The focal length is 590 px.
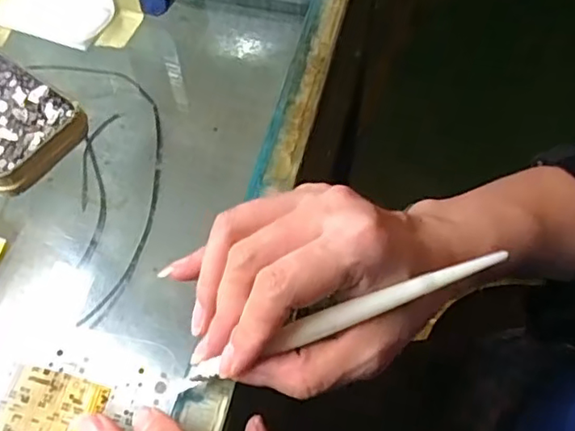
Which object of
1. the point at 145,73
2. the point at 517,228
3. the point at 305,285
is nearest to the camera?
the point at 305,285

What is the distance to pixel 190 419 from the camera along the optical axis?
0.252 meters

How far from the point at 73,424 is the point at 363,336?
12.5cm

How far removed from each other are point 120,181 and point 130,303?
121 millimetres

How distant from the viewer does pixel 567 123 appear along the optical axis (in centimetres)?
169.1

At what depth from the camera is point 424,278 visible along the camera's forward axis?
23.8cm

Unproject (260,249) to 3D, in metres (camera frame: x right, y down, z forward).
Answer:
(-0.011, 0.014, 0.238)

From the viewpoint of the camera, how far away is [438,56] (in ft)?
5.204

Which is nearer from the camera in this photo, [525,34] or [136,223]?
[136,223]

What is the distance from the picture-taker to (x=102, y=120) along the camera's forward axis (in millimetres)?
547

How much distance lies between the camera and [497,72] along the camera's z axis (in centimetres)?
163.5

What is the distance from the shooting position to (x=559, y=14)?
1563mm

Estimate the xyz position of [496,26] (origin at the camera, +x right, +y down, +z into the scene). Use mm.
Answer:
(551, -500, 1568)

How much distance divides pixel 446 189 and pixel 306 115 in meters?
1.501

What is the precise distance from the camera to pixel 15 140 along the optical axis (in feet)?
1.012

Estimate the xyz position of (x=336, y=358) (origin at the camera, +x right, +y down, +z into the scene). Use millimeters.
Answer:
(20, 58, 242)

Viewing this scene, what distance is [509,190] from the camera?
0.314 m

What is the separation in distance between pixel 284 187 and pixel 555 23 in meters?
1.524

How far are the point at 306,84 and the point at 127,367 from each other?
0.228 m

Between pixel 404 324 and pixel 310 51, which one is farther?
pixel 310 51

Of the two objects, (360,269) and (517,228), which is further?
(517,228)

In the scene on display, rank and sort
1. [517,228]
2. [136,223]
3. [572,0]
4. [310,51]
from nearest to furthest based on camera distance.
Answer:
[517,228], [310,51], [136,223], [572,0]

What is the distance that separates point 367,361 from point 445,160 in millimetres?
1638
